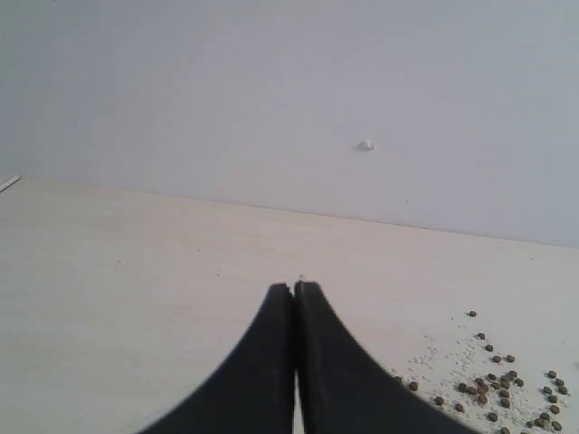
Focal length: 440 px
Ranking the surface at (x=412, y=290) and the surface at (x=217, y=208) by depth, the farther comes out as the surface at (x=217, y=208).
Relative to the camera, the surface at (x=370, y=163) sits at a depth of six hundred eighty-four millimetres.
The estimated depth of the surface at (x=560, y=282) from the camera is six hundred thirty-five millimetres.
The surface at (x=353, y=353) sits eighty-one millimetres from the camera.
The surface at (x=298, y=64) has a depth from the camera of six hundred seventeen millimetres.
The distance from the camera to the surface at (x=498, y=63) comes out to six hundred eleven millimetres.
